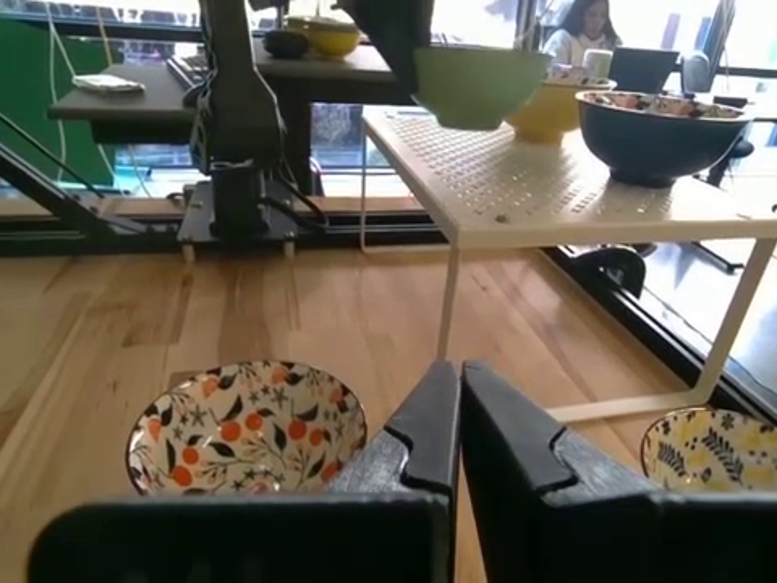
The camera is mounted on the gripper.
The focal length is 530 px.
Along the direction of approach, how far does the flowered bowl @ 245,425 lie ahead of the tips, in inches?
7.0 inches or so.
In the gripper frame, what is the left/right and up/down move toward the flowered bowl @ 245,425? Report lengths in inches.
Move the gripper 4.5 inches to the left and 5.3 inches down.
